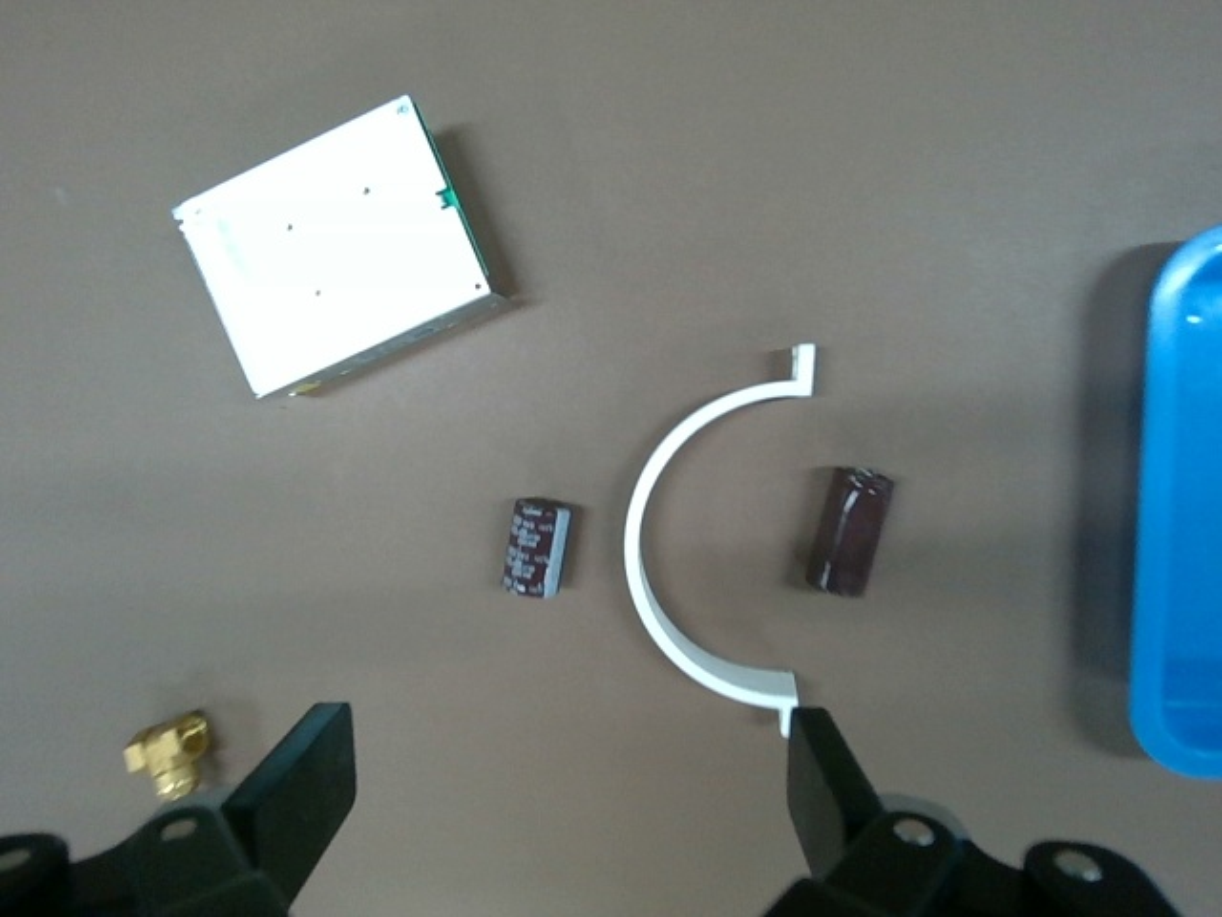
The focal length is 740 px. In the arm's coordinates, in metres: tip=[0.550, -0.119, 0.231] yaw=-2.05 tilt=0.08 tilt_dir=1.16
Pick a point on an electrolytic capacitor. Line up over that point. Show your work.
Electrolytic capacitor: pixel (535, 547)
Going straight down, the gripper lands at: (629, 551)
Error right in the picture ~ -0.047 m
Error up in the picture ~ 0.003 m
Picture right, in the arm's axes = (cos(yaw), sin(yaw)) = (cos(-2.05), sin(-2.05)) = (-0.461, -0.887)
Picture up, in the arm's axes = (-sin(yaw), cos(yaw)) = (0.887, -0.461)
Move = error right * picture right + error up * picture up = -0.047 * (-0.461, -0.887) + 0.003 * (0.887, -0.461) = (0.024, 0.040) m
Target = tip + move = (0.550, -0.119) + (0.024, 0.040) = (0.574, -0.079) m
Length of the move = sqrt(0.024**2 + 0.040**2) = 0.047 m
Lined up before moving (within 0.02 m)? 0.047 >= 0.02, so no
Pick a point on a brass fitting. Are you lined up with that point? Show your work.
Brass fitting: pixel (168, 751)
Going straight down, the gripper lands at: (629, 551)
Error right in the picture ~ -0.260 m
Error up in the picture ~ -0.114 m
Picture right, in the arm's axes = (cos(yaw), sin(yaw)) = (cos(-2.05), sin(-2.05)) = (-0.461, -0.887)
Picture up, in the arm's axes = (-sin(yaw), cos(yaw)) = (0.887, -0.461)
Move = error right * picture right + error up * picture up = -0.260 * (-0.461, -0.887) + (-0.114) * (0.887, -0.461) = (0.019, 0.283) m
Target = tip + move = (0.550, -0.119) + (0.019, 0.283) = (0.569, 0.164) m
Length of the move = sqrt(0.019**2 + 0.283**2) = 0.284 m
Lined up (within 0.02 m)? 0.284 >= 0.02, so no
